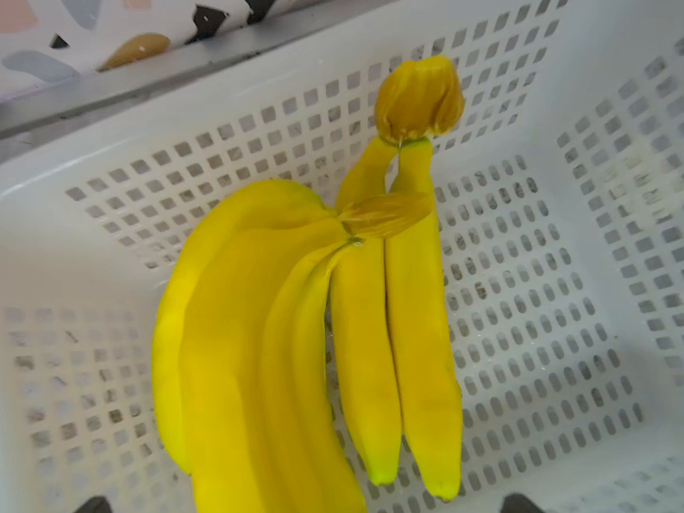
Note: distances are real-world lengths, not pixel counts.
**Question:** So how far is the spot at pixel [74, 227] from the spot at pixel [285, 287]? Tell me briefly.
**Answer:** Roughly 0.103 metres in a straight line.

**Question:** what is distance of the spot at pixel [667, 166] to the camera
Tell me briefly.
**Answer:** It's about 0.222 metres away.

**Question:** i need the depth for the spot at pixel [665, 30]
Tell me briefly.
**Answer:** Somewhere near 0.209 metres.

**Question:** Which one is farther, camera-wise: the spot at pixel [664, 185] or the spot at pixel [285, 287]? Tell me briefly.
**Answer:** Probably the spot at pixel [664, 185].

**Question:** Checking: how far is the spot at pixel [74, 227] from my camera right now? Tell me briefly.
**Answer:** Its depth is about 0.175 metres.

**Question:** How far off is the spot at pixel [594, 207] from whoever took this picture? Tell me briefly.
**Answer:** I'd say 0.257 metres.

